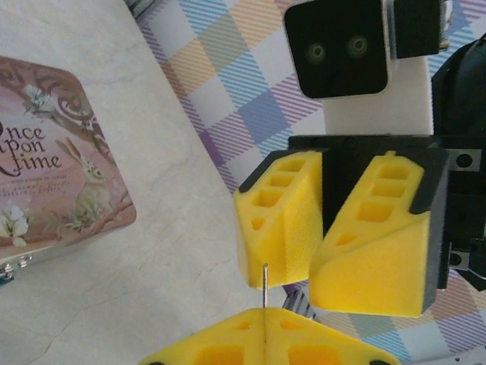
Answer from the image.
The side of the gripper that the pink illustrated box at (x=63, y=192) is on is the left.
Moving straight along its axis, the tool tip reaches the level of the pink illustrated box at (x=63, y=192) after 195 millimetres.
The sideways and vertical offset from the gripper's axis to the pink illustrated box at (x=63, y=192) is 176 millimetres left and 47 millimetres down.
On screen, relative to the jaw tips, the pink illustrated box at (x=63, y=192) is higher.
